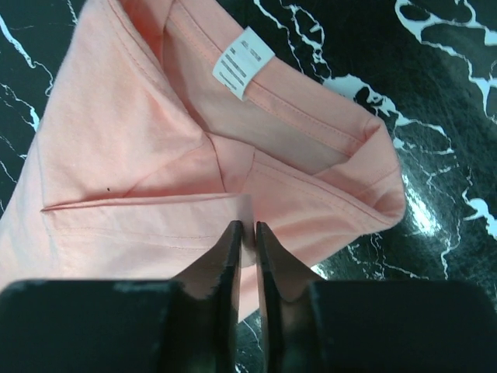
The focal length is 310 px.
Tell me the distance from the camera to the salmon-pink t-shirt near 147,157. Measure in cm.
20.0cm.
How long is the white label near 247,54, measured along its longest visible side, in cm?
3.2cm.
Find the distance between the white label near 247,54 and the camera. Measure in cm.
17.0cm.
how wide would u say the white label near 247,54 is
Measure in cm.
2.2cm.
